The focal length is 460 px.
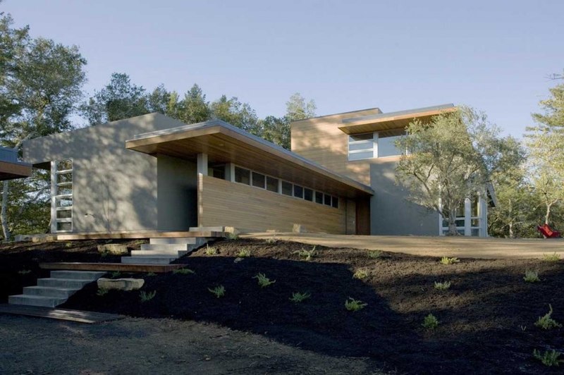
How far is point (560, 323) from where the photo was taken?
451 cm

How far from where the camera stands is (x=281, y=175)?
48.4 ft

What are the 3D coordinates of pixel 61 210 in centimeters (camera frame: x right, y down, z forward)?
(-675, 70, 1400)

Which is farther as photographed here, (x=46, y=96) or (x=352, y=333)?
(x=46, y=96)

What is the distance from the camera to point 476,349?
4.06 meters

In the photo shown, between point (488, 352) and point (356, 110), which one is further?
point (356, 110)

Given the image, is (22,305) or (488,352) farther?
(22,305)

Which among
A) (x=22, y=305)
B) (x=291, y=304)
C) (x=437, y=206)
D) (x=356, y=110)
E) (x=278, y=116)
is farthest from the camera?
(x=278, y=116)

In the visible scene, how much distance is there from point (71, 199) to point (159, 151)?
4.03 meters

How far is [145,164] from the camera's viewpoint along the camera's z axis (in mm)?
12234

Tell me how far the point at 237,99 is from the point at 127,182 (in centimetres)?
2203

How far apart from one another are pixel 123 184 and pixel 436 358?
10626 millimetres

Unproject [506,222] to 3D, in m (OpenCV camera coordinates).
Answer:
(14.82, 2.30, 30.17)

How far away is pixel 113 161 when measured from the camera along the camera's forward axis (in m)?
12.9

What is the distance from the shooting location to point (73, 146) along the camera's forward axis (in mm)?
13734

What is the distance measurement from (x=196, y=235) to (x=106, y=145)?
565cm

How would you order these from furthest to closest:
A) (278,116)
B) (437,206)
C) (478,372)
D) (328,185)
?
1. (278,116)
2. (328,185)
3. (437,206)
4. (478,372)

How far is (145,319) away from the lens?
576 cm

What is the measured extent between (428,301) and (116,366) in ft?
11.4

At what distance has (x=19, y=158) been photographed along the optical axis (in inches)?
883

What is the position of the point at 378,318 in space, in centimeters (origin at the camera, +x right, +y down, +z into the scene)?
(108, 147, 513)

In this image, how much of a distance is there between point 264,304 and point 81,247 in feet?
20.5

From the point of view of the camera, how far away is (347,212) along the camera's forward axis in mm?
20547
